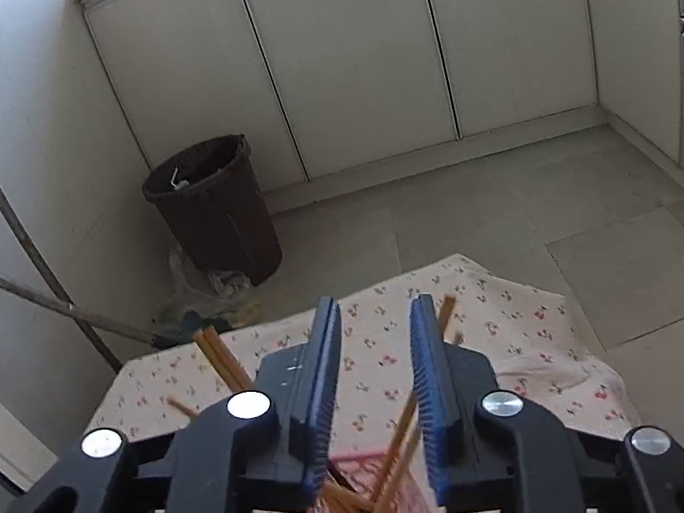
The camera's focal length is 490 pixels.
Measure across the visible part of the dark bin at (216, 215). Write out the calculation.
Actual size ≈ 21.7 cm
Edges: (171, 231), (264, 202)
Apparent size = √((264 − 171)² + (231 − 202)²) = 97 px
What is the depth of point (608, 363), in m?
0.676
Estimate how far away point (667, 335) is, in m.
0.676
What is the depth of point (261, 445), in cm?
7.3
